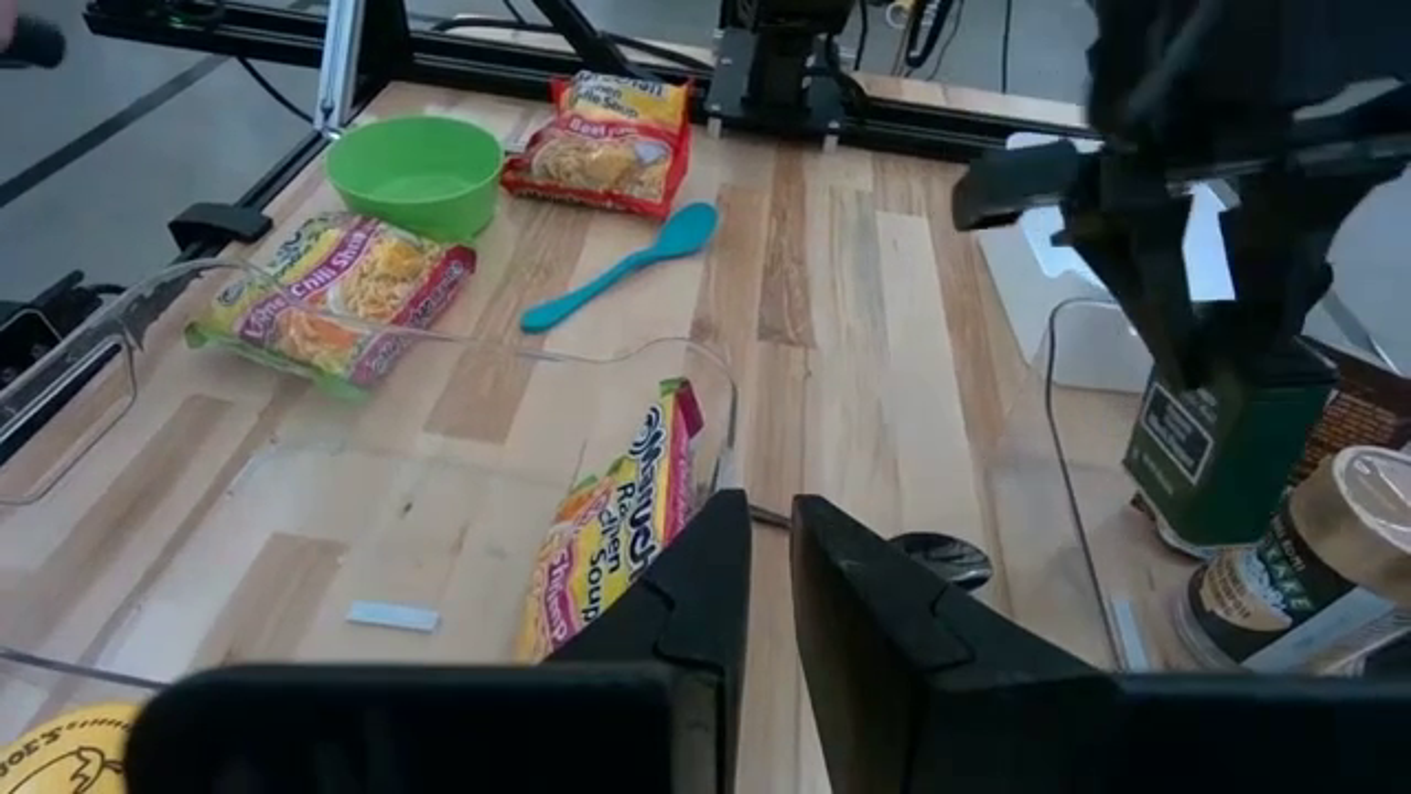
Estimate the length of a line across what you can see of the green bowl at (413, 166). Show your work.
Real size ≈ 11.8 cm
Edges: (332, 151), (496, 192)
Apparent size = √((496 - 332)² + (192 - 151)²) = 169 px
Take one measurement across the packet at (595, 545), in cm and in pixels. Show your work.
Real size ≈ 11.0 cm
Edges: (520, 634), (703, 421)
Apparent size = √((703 - 520)² + (634 - 421)²) = 281 px
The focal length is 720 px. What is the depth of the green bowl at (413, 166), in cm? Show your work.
Distance = focal length × real size / apparent size = 720 × 11.8 / 169 = 50.3 cm
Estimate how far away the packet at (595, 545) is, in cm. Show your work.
Distance = focal length × real size / apparent size = 720 × 11.0 / 281 = 28.2 cm
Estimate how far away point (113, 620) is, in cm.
30.4
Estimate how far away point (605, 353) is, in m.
0.447
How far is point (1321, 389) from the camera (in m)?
0.246
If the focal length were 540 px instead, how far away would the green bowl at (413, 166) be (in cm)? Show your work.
Distance = focal length × real size / apparent size = 540 × 11.8 / 169 = 37.7 cm
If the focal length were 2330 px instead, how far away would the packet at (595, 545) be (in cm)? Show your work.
Distance = focal length × real size / apparent size = 2330 × 11.0 / 281 = 91.2 cm
